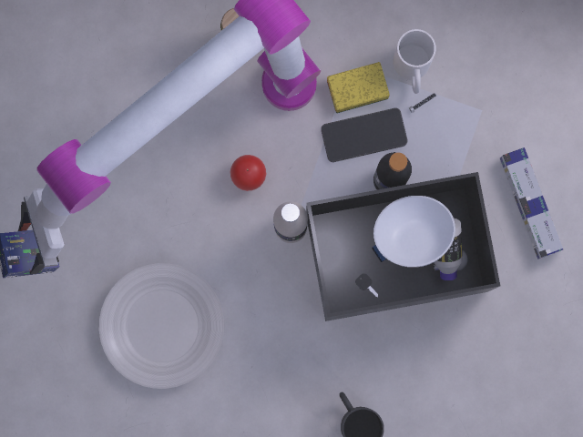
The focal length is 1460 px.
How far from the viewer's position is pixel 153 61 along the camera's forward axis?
8.891 ft

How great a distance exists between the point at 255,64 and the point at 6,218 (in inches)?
21.20

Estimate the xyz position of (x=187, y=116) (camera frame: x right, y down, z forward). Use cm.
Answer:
(-19.2, -18.7, 269.8)

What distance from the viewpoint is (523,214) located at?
265.4 centimetres

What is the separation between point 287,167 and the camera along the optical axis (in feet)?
8.818

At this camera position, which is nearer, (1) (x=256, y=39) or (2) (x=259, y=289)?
(1) (x=256, y=39)

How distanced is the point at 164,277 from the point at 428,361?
1.649 ft

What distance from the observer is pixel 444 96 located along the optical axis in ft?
8.865

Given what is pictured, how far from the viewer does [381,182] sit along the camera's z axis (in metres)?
2.569

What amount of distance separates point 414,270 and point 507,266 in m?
0.172

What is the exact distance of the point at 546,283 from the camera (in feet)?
8.740

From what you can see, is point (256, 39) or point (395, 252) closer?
point (256, 39)

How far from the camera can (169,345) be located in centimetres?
264.8

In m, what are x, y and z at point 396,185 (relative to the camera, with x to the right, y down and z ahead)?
(0.183, -0.058, 2.541)

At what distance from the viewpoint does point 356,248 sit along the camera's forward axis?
8.753 ft

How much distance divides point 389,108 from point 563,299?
472mm

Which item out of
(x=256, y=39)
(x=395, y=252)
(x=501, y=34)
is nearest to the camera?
(x=256, y=39)
